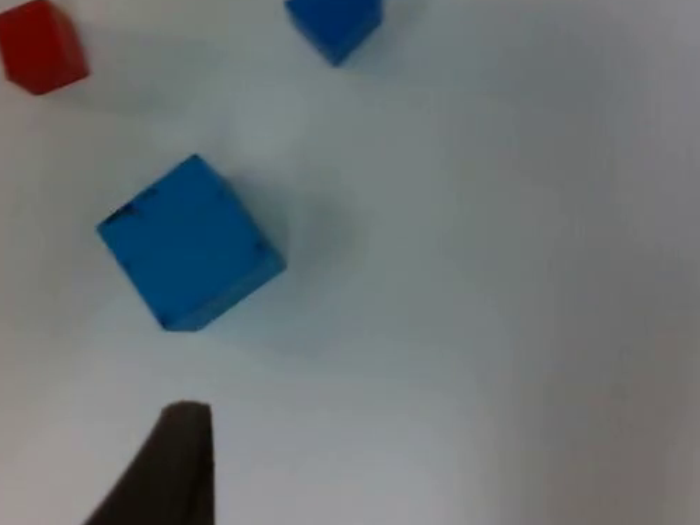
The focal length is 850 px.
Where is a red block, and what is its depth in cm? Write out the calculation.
Pixel: (44, 59)
Endpoints: (24, 4), (52, 88)
Span in the image = √((52 - 24)² + (88 - 4)²) = 89 px
True span ≈ 3.7 cm
Distance from the camera = focal length · true span / span in the image = 850 · 3.7 / 89 = 35.3 cm
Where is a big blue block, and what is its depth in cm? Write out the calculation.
Pixel: (187, 242)
Endpoints: (135, 286), (243, 208)
Span in the image = √((243 - 135)² + (286 - 208)²) = 133 px
True span ≈ 5.0 cm
Distance from the camera = focal length · true span / span in the image = 850 · 5.0 / 133 = 32.0 cm
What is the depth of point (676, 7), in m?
0.347
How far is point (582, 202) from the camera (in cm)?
34.2
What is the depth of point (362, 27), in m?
0.350
